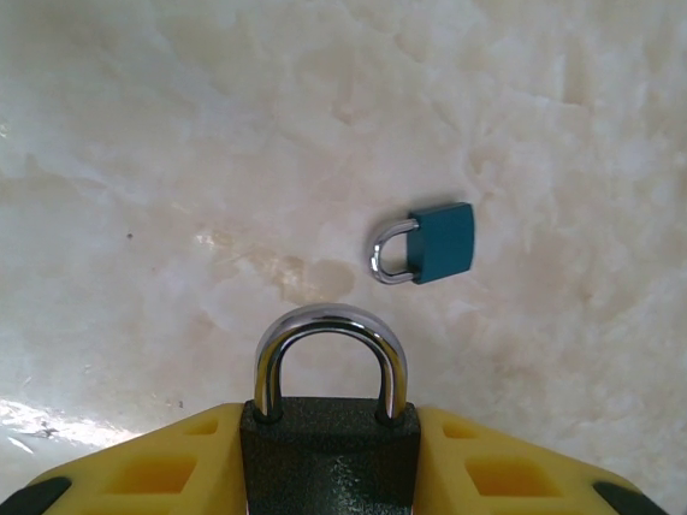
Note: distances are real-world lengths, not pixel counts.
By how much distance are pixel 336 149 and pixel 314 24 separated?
0.052m

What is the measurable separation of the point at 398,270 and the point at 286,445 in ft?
0.561

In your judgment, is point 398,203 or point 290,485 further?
point 398,203

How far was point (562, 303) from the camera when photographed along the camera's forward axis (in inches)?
12.99

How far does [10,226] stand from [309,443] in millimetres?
138

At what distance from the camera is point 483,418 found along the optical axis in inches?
12.41

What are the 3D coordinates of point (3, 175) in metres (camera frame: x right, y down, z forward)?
(-0.114, -0.028, 0.152)

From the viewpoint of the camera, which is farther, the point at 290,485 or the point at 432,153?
the point at 432,153

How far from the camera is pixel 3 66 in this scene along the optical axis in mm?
146

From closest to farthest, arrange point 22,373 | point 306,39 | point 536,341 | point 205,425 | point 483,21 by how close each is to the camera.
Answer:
1. point 205,425
2. point 22,373
3. point 306,39
4. point 483,21
5. point 536,341

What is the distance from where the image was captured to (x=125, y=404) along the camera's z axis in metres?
0.191

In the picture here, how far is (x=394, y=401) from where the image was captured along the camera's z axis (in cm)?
8.6

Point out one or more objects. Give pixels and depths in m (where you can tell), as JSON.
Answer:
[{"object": "black padlock", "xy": [331, 473], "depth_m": 0.084}, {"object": "steel shackle", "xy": [331, 333]}, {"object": "small teal padlock", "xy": [431, 243], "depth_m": 0.236}]

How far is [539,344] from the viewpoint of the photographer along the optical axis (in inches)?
12.92

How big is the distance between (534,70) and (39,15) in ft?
0.775

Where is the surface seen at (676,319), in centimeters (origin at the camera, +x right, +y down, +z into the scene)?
(29.3, 5.5, 42.3)

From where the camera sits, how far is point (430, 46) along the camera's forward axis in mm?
226

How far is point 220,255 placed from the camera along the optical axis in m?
0.197
